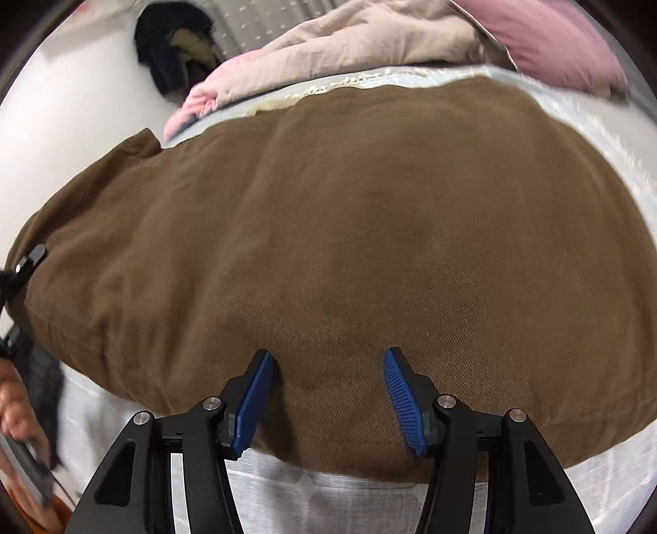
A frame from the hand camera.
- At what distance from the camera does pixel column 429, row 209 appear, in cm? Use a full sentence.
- The depth of pixel column 429, row 209 is 13.0 centimeters.
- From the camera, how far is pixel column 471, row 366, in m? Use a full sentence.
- In camera coordinates, pixel column 471, row 366 has a depth of 0.098 meters.
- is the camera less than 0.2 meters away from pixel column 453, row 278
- Yep
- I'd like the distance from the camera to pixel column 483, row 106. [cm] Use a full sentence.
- Pixel column 483, row 106 sits 15.7 centimeters from the camera.
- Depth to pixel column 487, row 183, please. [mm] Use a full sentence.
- The camera is separated from pixel column 487, row 183 by 127 millimeters.
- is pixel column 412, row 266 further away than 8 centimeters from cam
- Yep
